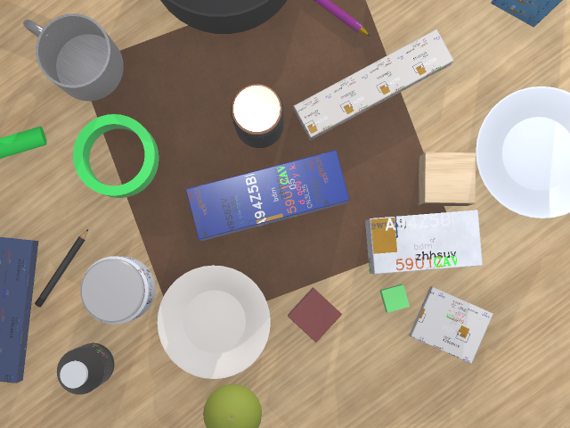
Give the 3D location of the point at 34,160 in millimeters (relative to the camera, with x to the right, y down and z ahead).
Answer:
(-318, -67, 1429)

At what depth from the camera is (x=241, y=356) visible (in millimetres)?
1406

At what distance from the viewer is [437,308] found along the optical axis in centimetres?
139.6

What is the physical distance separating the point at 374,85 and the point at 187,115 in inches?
9.43

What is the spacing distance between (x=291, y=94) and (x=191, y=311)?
0.301 metres

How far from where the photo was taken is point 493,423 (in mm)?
1415

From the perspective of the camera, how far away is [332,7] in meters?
1.425

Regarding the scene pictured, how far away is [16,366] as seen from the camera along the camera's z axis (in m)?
1.382

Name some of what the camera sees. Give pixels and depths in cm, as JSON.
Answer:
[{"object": "plate", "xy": [214, 322], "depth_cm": 141.6}, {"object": "cube", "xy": [394, 298], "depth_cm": 139.4}]

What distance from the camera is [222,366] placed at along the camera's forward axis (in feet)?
4.607

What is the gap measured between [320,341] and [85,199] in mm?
347

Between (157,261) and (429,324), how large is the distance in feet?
1.147

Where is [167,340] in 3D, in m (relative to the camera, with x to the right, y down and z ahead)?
(-0.146, 0.157, 1.403)

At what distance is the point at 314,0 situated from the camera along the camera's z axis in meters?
1.430

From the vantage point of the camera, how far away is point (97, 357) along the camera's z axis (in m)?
1.326
